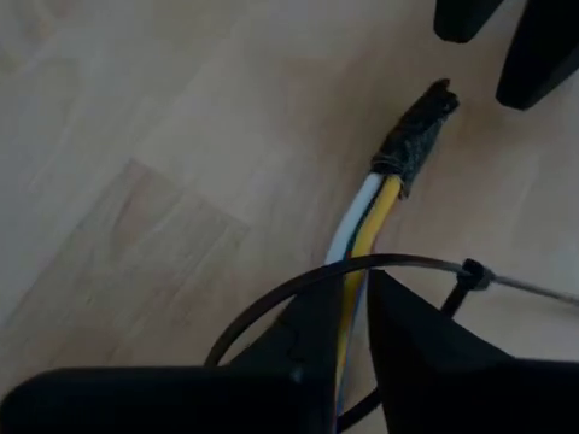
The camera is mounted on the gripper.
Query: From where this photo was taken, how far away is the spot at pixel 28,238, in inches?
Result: about 4.6 inches
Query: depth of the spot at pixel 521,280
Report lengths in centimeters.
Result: about 14.1 centimeters
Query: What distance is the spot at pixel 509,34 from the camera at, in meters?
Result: about 0.165 meters
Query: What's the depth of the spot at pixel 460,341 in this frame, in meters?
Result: about 0.063 meters
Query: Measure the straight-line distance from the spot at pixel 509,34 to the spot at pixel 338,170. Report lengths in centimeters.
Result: about 10.5 centimeters
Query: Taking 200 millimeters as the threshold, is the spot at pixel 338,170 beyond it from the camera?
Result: no
